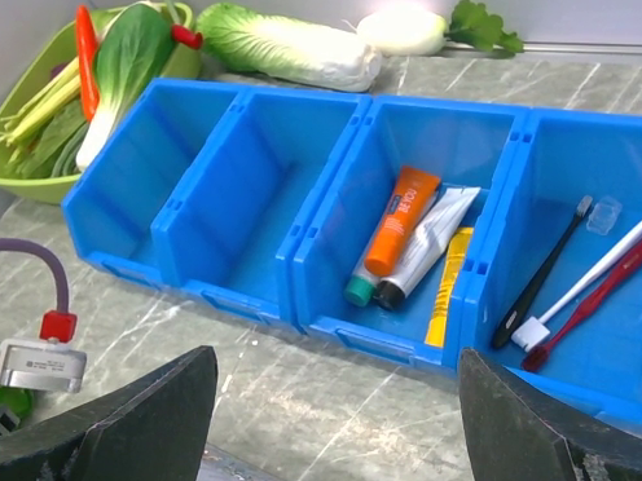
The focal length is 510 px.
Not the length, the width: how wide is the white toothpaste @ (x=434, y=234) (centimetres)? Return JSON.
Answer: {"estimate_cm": 3.6}
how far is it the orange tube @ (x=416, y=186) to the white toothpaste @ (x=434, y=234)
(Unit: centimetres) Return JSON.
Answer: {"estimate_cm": 6.3}
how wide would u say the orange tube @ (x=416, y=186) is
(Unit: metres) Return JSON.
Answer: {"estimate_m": 0.033}
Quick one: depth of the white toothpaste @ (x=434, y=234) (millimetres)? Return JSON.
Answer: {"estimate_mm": 524}
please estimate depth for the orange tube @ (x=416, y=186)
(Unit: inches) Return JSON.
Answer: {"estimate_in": 21.6}
